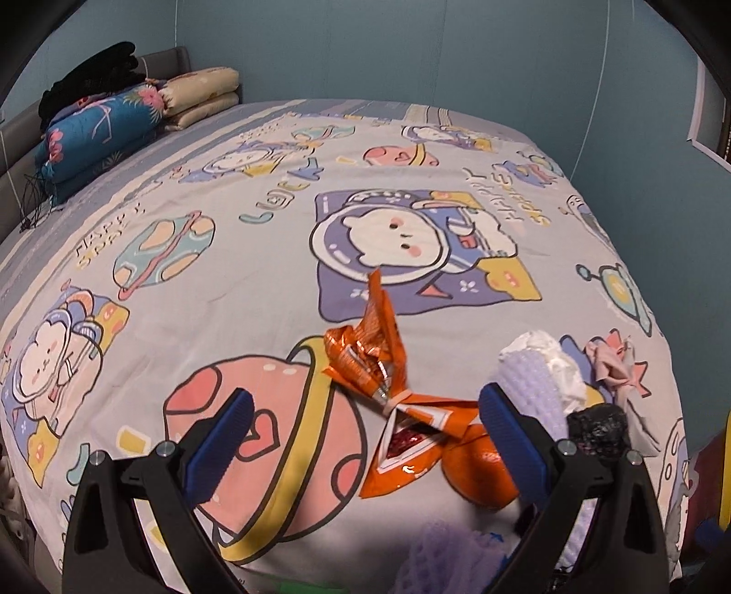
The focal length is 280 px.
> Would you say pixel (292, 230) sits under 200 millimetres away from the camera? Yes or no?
No
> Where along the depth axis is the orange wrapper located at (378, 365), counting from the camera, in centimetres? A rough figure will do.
Approximately 18 centimetres.
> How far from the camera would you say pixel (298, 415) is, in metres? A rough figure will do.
Its depth is about 0.19 metres.
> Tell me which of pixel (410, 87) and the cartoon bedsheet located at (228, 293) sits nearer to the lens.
The cartoon bedsheet located at (228, 293), it seems.
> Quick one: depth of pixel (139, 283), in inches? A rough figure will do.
That's 10 inches.
